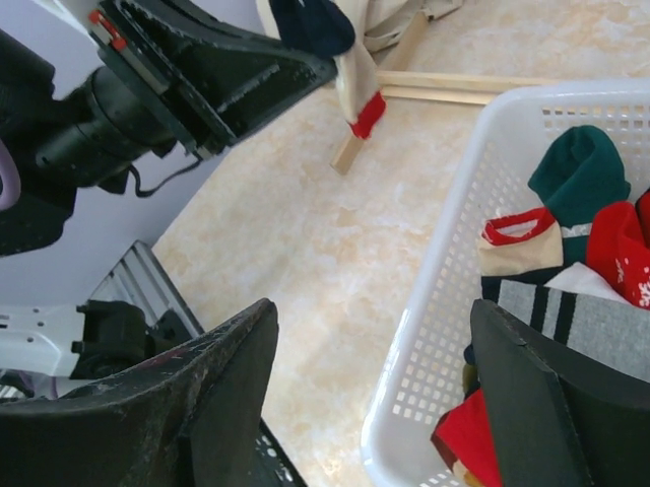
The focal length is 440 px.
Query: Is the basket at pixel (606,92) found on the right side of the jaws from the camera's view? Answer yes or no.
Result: yes
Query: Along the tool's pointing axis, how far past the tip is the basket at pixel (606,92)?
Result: 23.7 cm
